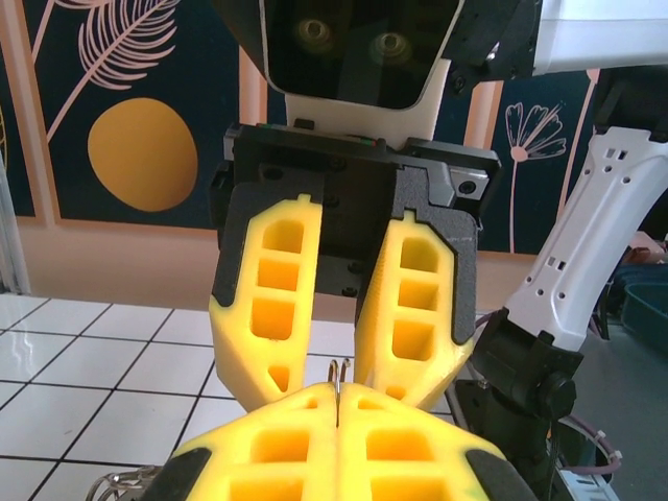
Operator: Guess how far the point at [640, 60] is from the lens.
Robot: Approximately 11.4 in.
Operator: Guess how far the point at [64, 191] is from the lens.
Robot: Approximately 26.8 in.
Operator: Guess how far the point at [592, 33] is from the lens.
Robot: Approximately 10.1 in.
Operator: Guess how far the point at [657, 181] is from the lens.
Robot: Approximately 13.2 in.
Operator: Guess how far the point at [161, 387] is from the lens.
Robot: Approximately 19.2 in.
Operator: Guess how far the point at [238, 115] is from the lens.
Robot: Approximately 25.1 in.
